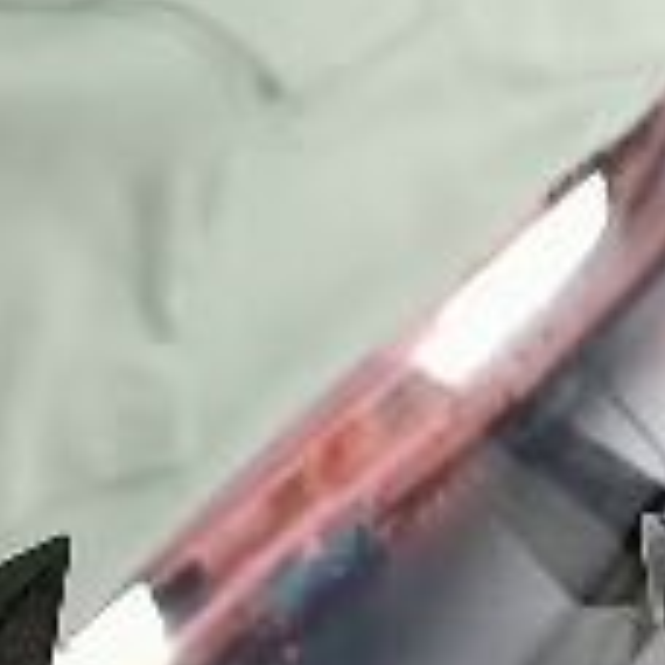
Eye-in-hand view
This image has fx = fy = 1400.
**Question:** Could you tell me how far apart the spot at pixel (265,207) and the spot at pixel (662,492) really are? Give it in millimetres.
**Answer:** 313 millimeters

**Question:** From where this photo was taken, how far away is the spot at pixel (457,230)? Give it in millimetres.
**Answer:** 446 millimeters

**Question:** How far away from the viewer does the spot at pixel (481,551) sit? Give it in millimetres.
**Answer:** 491 millimeters

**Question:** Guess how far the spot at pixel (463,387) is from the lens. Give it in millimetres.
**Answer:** 464 millimeters

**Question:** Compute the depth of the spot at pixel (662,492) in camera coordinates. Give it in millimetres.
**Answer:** 616 millimeters

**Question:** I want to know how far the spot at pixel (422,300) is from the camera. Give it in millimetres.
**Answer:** 438 millimeters

